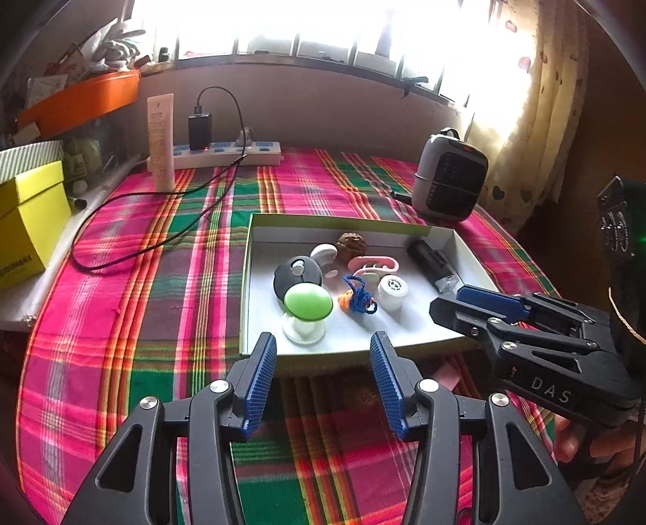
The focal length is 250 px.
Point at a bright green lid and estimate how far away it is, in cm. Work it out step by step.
Pixel: (308, 301)
Edge pixels: (284, 302), (332, 302)
Size in pixels = 332 - 284 = 48 px
Physical size ≈ 3.3 cm
Distance = focal length × physical size / size in pixels = 250 × 3.3 / 48 = 17.2 cm
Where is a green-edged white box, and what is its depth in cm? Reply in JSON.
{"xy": [277, 238], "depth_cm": 24.9}
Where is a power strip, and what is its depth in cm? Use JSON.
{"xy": [261, 154], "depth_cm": 38.9}
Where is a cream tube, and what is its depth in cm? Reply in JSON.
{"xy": [160, 106], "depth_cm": 21.7}
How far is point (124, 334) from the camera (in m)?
0.15
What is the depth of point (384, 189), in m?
0.42
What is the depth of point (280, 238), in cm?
25.0
